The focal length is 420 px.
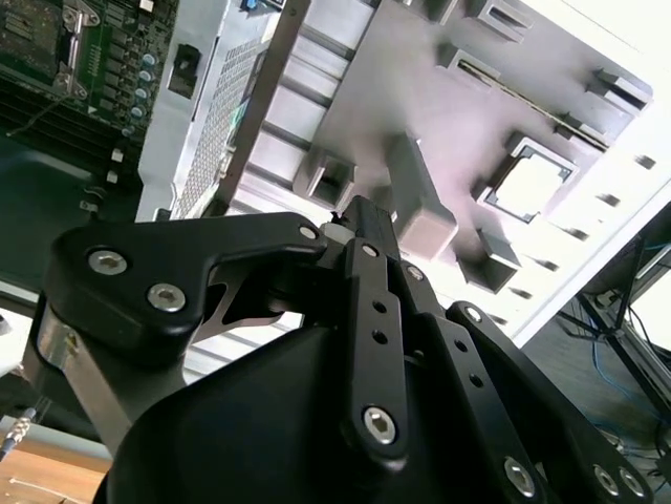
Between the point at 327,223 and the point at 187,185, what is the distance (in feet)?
0.368

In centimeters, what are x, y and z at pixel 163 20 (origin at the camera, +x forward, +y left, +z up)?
(28.7, 11.9, 16.0)

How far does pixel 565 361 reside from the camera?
159.8 cm

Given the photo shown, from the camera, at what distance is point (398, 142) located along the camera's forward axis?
0.341m

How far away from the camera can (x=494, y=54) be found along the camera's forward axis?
303 mm

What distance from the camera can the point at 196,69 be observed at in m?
0.164

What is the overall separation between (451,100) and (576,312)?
1.221m

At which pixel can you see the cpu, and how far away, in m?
[529,184], 0.340 m

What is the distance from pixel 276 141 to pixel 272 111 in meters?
0.024

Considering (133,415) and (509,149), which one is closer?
(133,415)

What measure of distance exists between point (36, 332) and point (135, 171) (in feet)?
0.962

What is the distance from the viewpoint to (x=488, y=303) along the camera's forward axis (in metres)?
0.435

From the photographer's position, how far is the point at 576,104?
31.9 cm

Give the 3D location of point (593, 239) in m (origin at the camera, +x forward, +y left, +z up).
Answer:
(0.391, -0.246, 0.010)

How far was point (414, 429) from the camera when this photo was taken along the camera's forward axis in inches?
2.91

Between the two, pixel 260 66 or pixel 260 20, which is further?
pixel 260 66

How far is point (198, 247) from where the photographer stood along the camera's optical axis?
0.293 ft

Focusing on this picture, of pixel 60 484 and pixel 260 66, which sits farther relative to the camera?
pixel 60 484
